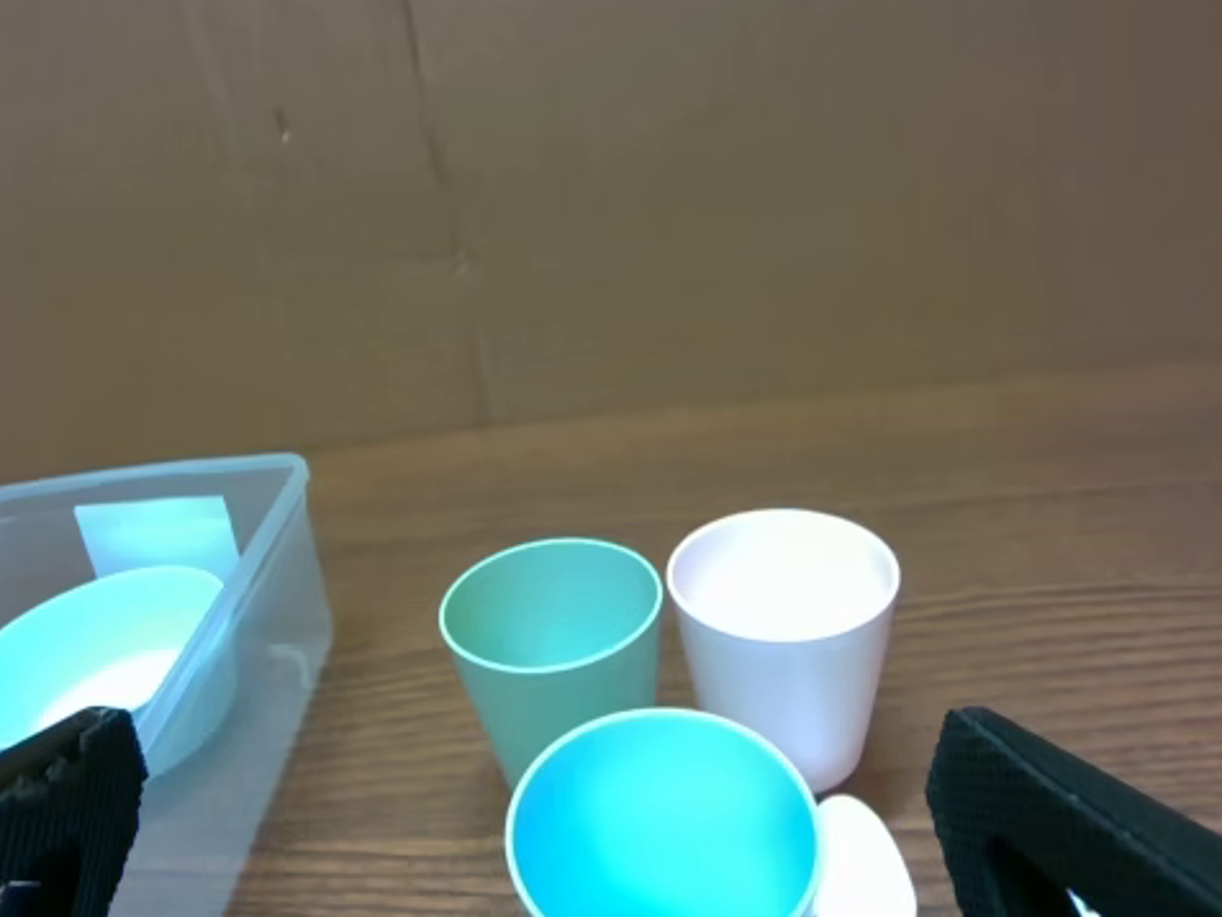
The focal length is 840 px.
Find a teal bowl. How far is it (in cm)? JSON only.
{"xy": [666, 828], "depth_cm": 24.2}
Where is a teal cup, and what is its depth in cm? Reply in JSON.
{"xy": [550, 607], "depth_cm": 33.1}
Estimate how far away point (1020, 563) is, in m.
0.396
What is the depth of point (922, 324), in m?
0.575
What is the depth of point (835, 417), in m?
0.566
